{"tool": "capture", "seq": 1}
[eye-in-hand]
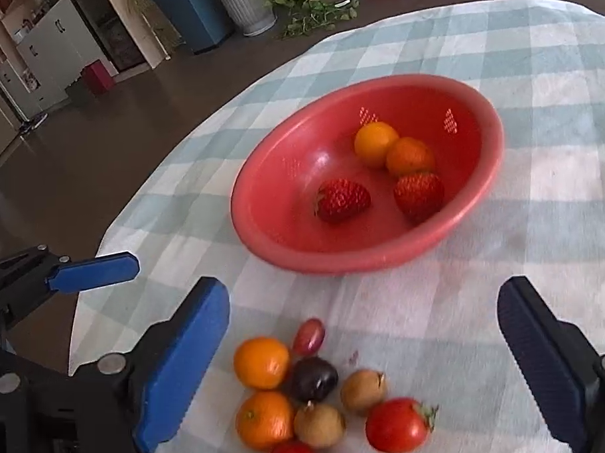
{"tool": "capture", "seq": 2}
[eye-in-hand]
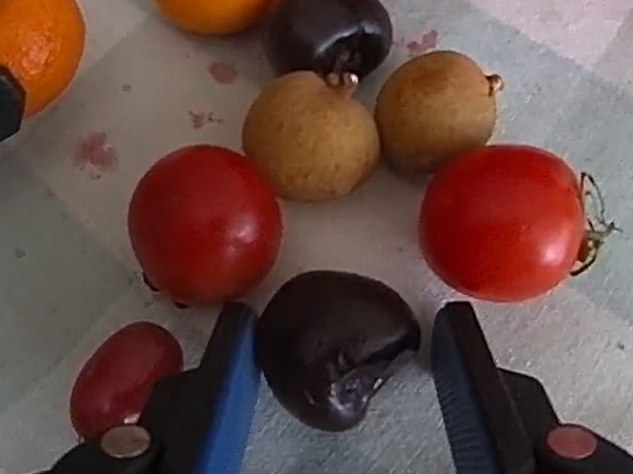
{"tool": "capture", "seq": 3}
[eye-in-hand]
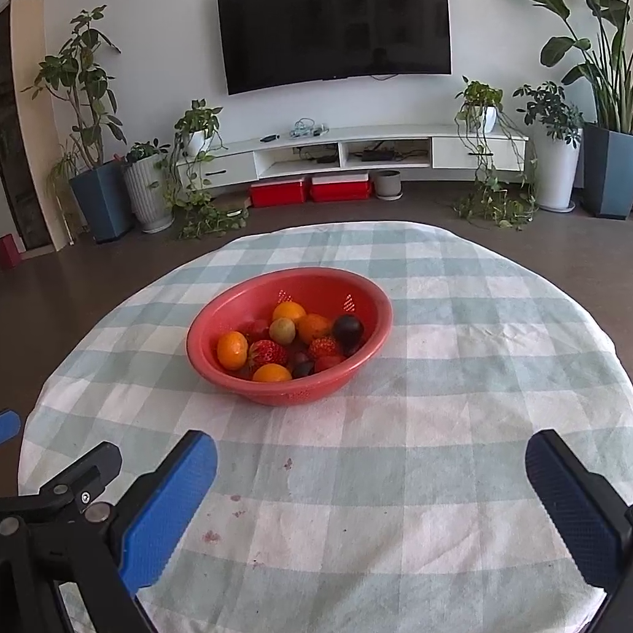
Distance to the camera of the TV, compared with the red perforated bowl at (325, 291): farther.
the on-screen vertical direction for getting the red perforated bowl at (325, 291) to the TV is up
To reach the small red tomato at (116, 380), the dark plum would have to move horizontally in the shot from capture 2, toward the left.
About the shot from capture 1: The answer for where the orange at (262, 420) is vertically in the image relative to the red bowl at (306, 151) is down.
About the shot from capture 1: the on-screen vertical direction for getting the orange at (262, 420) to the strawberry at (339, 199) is up
